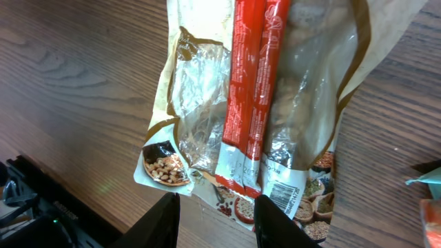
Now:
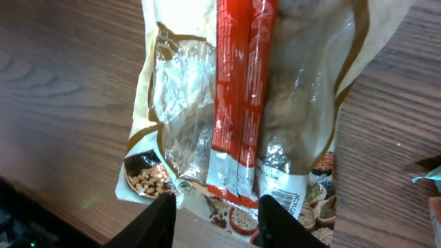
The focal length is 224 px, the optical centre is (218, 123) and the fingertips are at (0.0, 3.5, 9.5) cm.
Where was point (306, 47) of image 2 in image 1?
[311, 55]
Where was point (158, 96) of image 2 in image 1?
[177, 93]
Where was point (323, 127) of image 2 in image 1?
[324, 128]
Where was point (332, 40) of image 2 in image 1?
[336, 50]
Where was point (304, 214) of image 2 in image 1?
[303, 207]
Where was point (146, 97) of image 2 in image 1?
[166, 93]
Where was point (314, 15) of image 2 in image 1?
[319, 28]
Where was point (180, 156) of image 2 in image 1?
[193, 147]
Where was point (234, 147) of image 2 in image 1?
[242, 142]
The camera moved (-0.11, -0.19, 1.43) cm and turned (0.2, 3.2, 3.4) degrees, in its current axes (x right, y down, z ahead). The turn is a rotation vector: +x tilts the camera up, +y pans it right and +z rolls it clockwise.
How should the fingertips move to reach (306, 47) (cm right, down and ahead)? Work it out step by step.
In image 1: (311, 55)
Lens distortion: small
With the camera's turn undone = (311, 55) rotated by (-0.2, -3.2, -3.4) degrees = (293, 52)
Shift in x = 293 - 306 = -13 px
Pixels from centre = 293 - 218 = 75 px
Depth = (focal length * move right - pixels from centre * move ahead) / shift = (224 * (-0.11) - 75 * 1.43) / (-13) = (-24.64 - 107.25) / (-13) = -131.89 / (-13) = 10.1 cm
Right of the camera = (x - centre x) * depth / focal length = (306 - 218) * 10.1 / 224 = 4.0 cm
Down from the camera = (y - centre y) * depth / focal length = (47 - 123) * 10.1 / 224 = -3.4 cm
Offset = (right, down, depth) - fingertips = (4.0, -3.4, 10.1) - (0.0, 3.5, 9.5) = (4.0, -6.9, 0.6) cm
If I closed now, would that point be between the fingertips? no
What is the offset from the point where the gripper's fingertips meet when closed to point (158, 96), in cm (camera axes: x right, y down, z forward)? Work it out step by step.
In image 1: (177, 93)
Lens distortion: small
With the camera's turn undone = (177, 93) rotated by (-0.2, -3.2, -3.4) degrees = (162, 96)
Shift in x = 162 - 158 = 4 px, too small to triangulate
Depth ≈ 14.3 cm
Right of the camera = (x - centre x) * depth / focal length = (158 - 218) * 14.3 / 224 = -3.8 cm
Down from the camera = (y - centre y) * depth / focal length = (96 - 123) * 14.3 / 224 = -1.7 cm
Offset = (right, down, depth) - fingertips = (-3.8, -1.7, 14.3) - (0.0, 3.5, 9.5) = (-3.8, -5.2, 4.8) cm
If I closed now, would that point be between the fingertips? no
